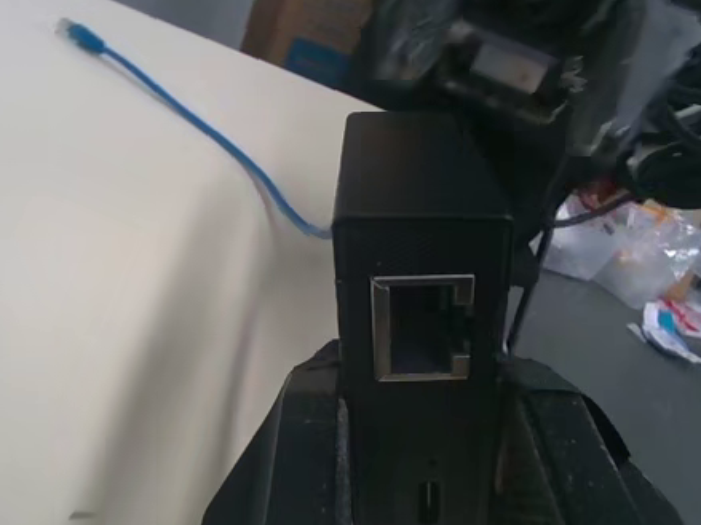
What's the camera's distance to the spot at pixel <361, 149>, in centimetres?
10.1 centimeters
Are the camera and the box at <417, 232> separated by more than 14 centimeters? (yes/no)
no
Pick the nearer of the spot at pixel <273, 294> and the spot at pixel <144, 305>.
the spot at pixel <144, 305>
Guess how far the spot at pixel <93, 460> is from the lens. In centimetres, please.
18.7 centimeters
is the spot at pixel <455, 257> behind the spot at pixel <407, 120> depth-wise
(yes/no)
no
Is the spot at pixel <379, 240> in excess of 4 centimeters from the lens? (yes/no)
yes
